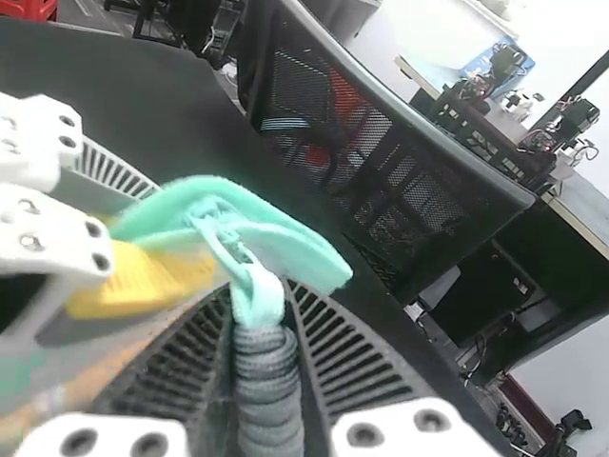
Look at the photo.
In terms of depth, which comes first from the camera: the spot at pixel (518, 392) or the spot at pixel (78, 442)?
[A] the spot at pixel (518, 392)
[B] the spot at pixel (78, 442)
[B] the spot at pixel (78, 442)

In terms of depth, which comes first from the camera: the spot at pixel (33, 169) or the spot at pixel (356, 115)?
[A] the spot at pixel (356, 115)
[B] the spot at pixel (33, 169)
[B] the spot at pixel (33, 169)

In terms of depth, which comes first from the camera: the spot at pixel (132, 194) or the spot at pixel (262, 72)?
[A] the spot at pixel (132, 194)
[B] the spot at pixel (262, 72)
[A] the spot at pixel (132, 194)

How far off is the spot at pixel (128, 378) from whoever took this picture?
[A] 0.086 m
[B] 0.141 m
[A] 0.086 m

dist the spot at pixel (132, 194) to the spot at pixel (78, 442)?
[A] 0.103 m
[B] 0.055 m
[A] 0.103 m

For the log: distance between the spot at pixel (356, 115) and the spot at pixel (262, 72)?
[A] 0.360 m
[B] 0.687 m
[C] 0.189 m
[C] 0.189 m

